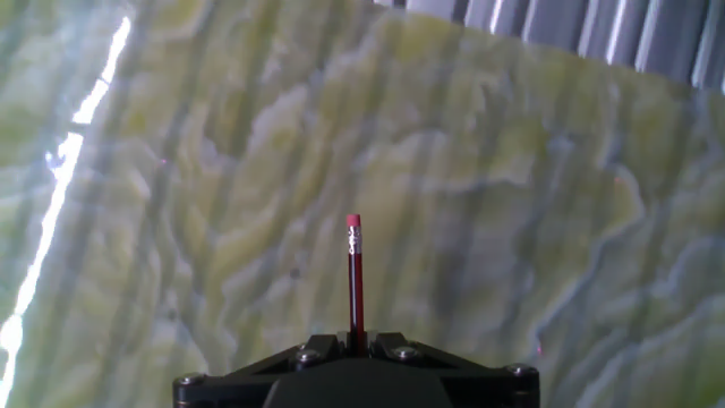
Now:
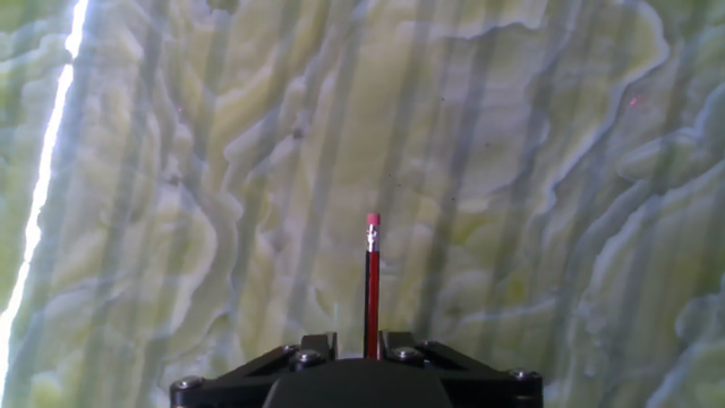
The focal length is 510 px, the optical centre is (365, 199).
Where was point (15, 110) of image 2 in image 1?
[20, 242]
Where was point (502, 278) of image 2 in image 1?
out of view
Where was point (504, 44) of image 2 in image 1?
[493, 199]
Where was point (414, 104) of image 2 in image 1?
[407, 251]
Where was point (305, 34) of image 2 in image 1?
[307, 181]
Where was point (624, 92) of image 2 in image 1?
[604, 248]
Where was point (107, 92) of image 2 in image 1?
[112, 228]
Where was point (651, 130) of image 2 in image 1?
[629, 285]
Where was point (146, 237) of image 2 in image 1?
[141, 372]
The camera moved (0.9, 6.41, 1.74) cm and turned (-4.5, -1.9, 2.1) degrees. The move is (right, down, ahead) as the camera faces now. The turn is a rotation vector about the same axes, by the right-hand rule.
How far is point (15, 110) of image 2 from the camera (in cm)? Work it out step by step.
Same point in image 1: (20, 242)
Lens distortion: small
With the camera's turn undone = (20, 242) rotated by (4.5, 1.9, -2.1) degrees = (47, 213)
Disparity in y = 213 - 110 = 103 px
Pixels from centre = 213 - 199 = 14 px
Depth = (focal length * move down - pixels from centre * move ahead) / disparity = (510 * 6.41 - 14 * 1.74) / 103 = (3269.1 - 24.36) / 103 = 3244.74 / 103 = 31.5 cm
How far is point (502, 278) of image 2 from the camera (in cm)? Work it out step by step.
Same point in image 1: out of view, so can't triangulate
Depth ~ 31.4 cm
